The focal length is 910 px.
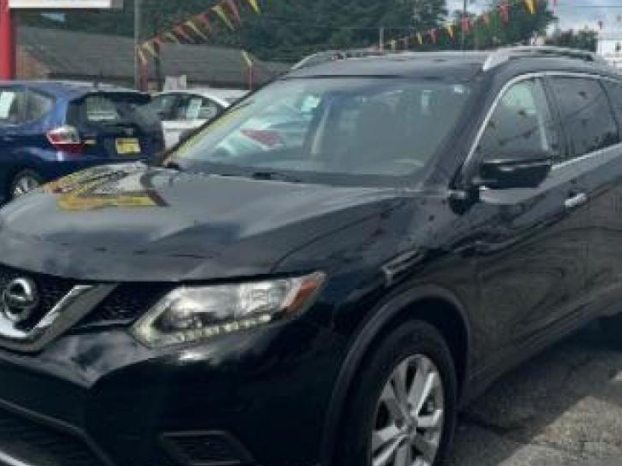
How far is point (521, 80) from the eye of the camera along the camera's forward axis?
4231 millimetres

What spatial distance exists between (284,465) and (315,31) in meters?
71.8

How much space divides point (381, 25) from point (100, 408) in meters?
66.8

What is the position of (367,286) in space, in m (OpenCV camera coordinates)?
(0.18, 0.17, 2.96)

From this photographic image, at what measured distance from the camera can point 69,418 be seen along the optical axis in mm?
2755

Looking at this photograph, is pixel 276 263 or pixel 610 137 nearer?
pixel 276 263

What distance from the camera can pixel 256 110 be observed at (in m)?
4.52

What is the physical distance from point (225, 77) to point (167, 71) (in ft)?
18.9

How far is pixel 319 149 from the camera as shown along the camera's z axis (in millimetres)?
3957

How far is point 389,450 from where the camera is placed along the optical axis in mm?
3145

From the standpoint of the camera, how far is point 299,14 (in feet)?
244

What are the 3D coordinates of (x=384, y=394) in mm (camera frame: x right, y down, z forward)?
(244, 535, 3082)

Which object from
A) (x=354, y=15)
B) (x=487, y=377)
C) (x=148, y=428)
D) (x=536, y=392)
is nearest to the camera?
(x=148, y=428)

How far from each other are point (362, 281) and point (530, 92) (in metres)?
1.81

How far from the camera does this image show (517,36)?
73.0m

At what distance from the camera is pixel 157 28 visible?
70.9 m

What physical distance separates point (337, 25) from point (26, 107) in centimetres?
6262

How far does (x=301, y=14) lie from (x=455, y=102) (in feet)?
237

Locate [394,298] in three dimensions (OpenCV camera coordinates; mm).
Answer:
(279, 215, 3066)

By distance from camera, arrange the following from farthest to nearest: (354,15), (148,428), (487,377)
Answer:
1. (354,15)
2. (487,377)
3. (148,428)

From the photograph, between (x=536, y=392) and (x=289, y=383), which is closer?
(x=289, y=383)

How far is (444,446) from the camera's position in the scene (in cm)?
344

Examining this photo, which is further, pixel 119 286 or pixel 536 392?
pixel 536 392
